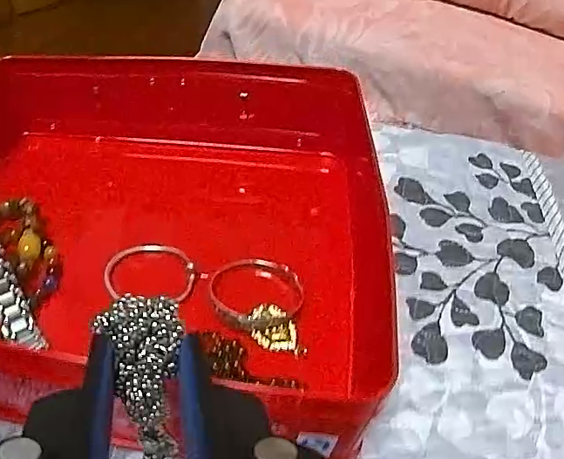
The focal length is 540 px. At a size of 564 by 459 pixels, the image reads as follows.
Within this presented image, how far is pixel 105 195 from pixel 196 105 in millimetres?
85

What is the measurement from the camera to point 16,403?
0.187 metres

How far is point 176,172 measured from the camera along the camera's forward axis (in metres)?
0.345

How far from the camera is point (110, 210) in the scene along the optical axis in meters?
0.312

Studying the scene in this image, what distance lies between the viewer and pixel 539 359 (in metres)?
0.262

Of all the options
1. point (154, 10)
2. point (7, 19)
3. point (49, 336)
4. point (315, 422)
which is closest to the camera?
point (315, 422)

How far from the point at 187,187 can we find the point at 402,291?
147 millimetres

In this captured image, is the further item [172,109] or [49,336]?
[172,109]

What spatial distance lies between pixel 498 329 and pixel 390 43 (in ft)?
1.719

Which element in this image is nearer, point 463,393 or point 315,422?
point 315,422

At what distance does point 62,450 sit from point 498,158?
390 mm

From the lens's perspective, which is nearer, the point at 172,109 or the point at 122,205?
the point at 122,205

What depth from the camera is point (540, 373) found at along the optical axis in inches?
10.05

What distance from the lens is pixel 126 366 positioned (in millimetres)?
117

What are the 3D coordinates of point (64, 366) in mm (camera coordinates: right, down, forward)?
(-70, 46, 162)

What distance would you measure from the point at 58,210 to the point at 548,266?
0.312 meters

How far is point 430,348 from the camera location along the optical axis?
0.263 m

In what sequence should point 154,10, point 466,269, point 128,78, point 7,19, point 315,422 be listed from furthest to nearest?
1. point 154,10
2. point 7,19
3. point 128,78
4. point 466,269
5. point 315,422

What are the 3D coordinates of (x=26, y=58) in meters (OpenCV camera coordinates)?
(-0.168, -0.118, 0.320)

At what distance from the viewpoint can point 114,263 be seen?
0.279 metres

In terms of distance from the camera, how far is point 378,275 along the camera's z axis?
23.0 centimetres

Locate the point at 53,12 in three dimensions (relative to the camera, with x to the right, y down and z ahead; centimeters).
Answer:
(-81.4, -81.7, 174.6)

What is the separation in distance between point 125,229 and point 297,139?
0.437ft
